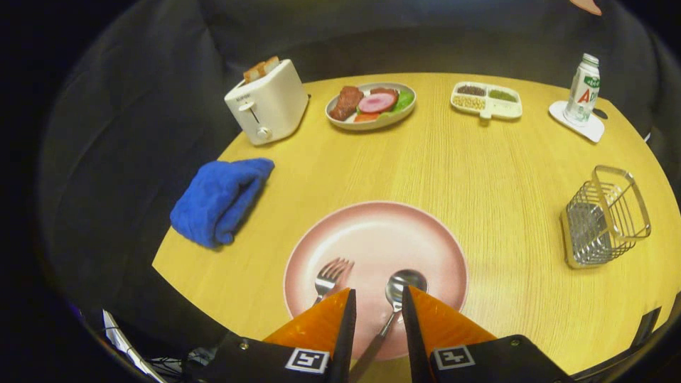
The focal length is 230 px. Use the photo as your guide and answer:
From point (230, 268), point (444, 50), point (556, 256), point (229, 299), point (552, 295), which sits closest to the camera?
point (552, 295)

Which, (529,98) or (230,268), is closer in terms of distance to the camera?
(230,268)

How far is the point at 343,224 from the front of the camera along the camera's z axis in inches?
10.82

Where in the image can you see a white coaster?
[576, 122]

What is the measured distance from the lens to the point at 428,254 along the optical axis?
0.223m

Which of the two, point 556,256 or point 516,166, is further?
point 516,166

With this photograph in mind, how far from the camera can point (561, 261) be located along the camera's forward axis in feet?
0.506

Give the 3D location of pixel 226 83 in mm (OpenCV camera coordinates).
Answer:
(-489, -492, 743)

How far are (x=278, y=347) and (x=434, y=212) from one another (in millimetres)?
244

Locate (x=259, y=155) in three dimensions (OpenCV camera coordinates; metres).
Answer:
(-0.184, -0.091, 0.483)

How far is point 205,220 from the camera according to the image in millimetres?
303

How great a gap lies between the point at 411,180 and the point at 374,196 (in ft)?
0.189

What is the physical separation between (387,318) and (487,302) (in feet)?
0.344

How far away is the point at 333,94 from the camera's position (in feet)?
1.911

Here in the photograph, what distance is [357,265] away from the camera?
244 millimetres

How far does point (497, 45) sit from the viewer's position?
37.5cm

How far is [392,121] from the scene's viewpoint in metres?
0.392

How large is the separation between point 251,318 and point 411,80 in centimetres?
68.5
